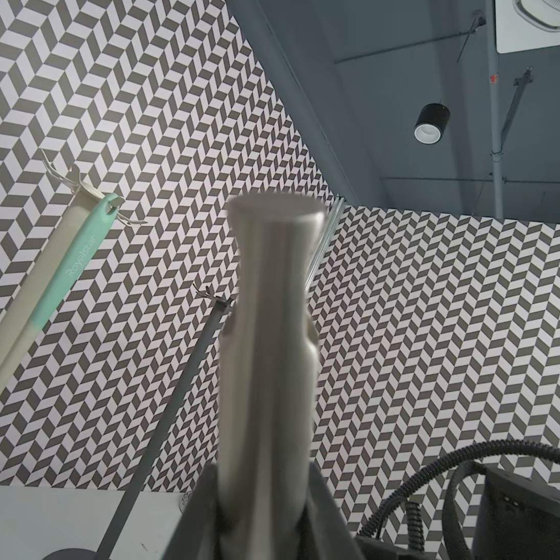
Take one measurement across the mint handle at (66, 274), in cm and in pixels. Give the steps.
Physical size ≈ 11.6 cm
Endpoints: (35, 326), (115, 195)
Size in the image = √((115 - 35)² + (326 - 195)²) = 153 px
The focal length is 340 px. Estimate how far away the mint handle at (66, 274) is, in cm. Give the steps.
Distance = focal length · physical size / size in the image = 340 · 11.6 / 153 = 25.8 cm
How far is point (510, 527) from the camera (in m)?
0.20
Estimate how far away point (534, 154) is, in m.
2.38
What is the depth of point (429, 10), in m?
1.92
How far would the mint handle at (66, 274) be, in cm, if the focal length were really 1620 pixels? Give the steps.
Distance = focal length · physical size / size in the image = 1620 · 11.6 / 153 = 122.8 cm
